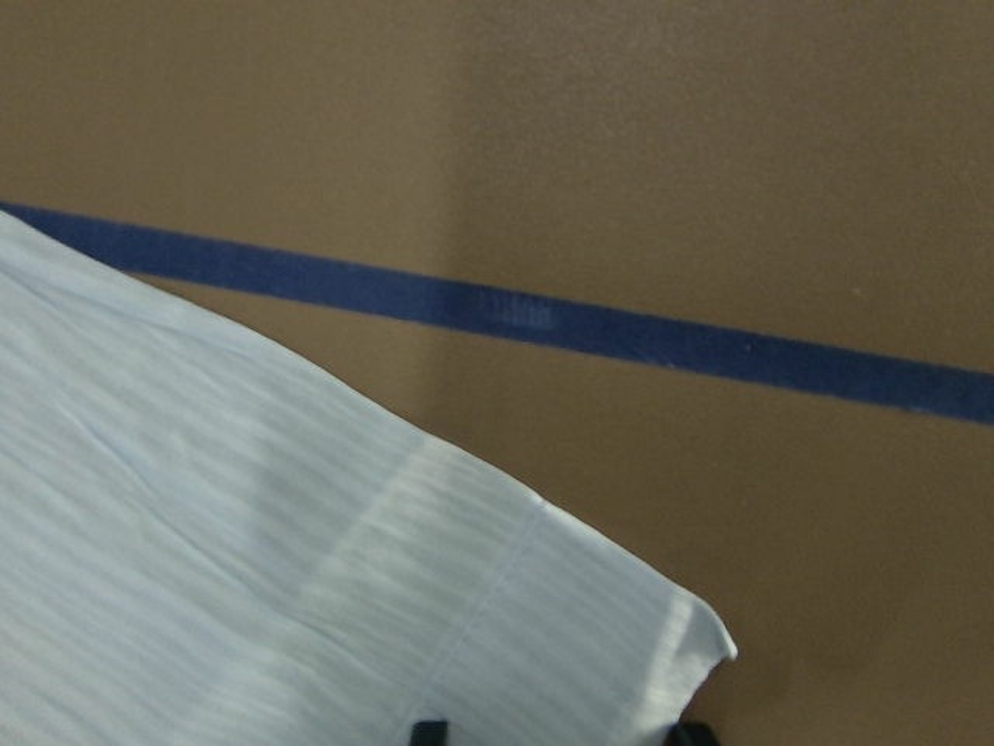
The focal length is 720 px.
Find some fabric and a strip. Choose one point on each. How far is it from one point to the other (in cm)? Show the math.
Fabric: pixel (246, 558), depth ≈ 15.4 cm
Strip: pixel (482, 310), depth ≈ 15.0 cm
Difference across the image ≈ 7.3 cm
Depth difference = 15.4 − 15.0 = 0.4 cm
Straight-line distance = √(difference across the image² + depth difference²) = √(7.3² + 0.4²) = 7.3 cm
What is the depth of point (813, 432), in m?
0.147
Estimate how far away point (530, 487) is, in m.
0.151
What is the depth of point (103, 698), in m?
0.157
